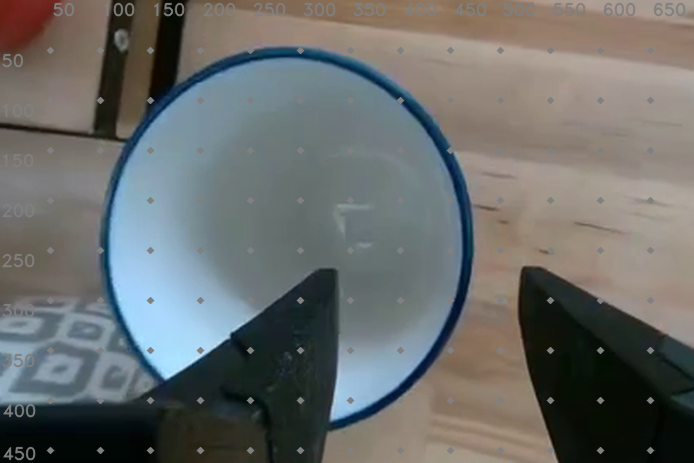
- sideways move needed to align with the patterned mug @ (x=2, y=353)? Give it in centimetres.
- My estimate is 12.1 centimetres left.
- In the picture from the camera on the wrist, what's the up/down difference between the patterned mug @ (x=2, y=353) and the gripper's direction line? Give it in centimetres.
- 4.2 centimetres down in the wrist view.
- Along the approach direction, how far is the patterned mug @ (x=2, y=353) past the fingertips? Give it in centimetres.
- I'd say 3.6 centimetres.
